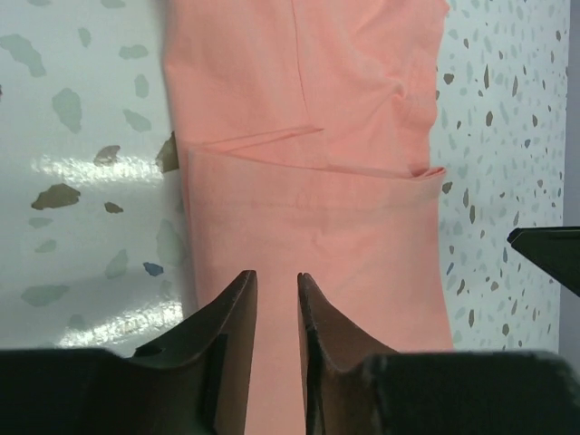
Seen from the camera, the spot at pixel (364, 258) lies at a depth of 11in.
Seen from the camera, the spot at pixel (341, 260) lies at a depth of 10in.
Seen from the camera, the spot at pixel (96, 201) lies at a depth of 7in.
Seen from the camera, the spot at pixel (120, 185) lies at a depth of 7in.
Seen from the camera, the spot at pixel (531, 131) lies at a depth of 19in.
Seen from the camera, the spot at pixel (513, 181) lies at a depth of 18in.
